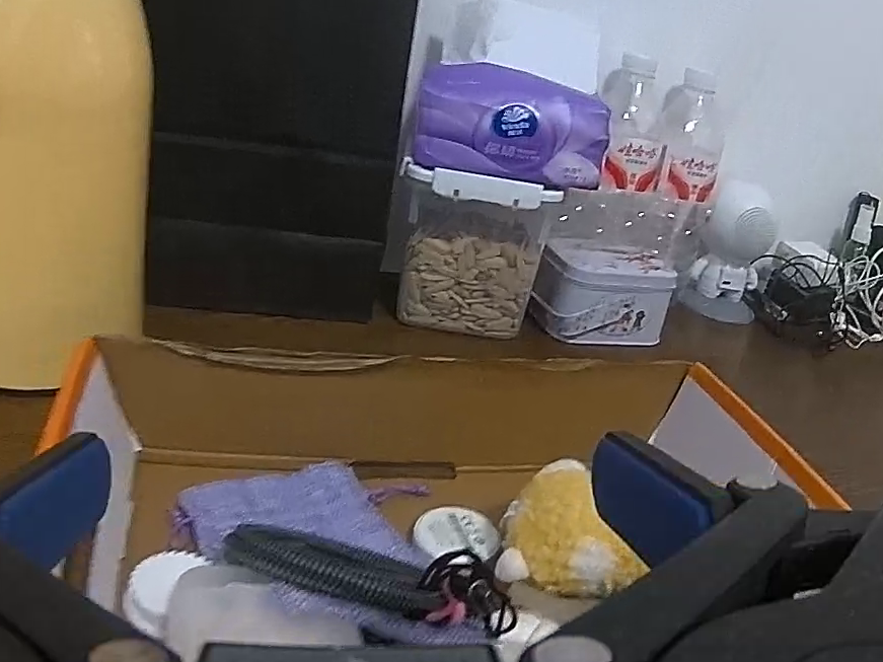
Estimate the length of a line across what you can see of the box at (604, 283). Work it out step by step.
Actual size ≈ 7.8 cm
Edge pixels: (596, 344), (610, 249)
Apparent size = √((610 - 596)² + (344 - 249)²) = 96 px
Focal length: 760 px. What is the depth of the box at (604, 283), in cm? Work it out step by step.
Depth = focal length × actual size / apparent size = 760 × 7.8 / 96 = 61.8 cm
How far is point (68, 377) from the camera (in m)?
0.30
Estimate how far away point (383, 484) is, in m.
0.38
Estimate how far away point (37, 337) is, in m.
0.40
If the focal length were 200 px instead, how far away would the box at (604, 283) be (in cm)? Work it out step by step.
Depth = focal length × actual size / apparent size = 200 × 7.8 / 96 = 16.2 cm
